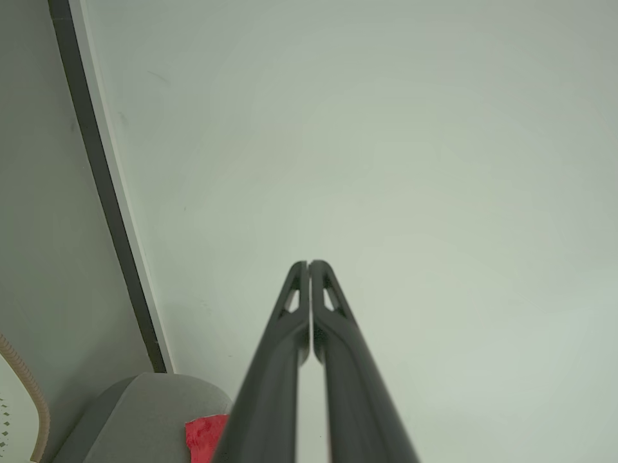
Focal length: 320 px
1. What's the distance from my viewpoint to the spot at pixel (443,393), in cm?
I'd say 99.6 cm.
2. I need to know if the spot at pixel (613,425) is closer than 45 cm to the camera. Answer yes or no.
No
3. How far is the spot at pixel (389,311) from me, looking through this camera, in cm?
Looks like 86.2 cm.
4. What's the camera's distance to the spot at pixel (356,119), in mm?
It's 653 mm away.
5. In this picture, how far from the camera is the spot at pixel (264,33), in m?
Close to 0.589 m.
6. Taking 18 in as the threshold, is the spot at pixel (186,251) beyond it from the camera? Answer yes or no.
Yes
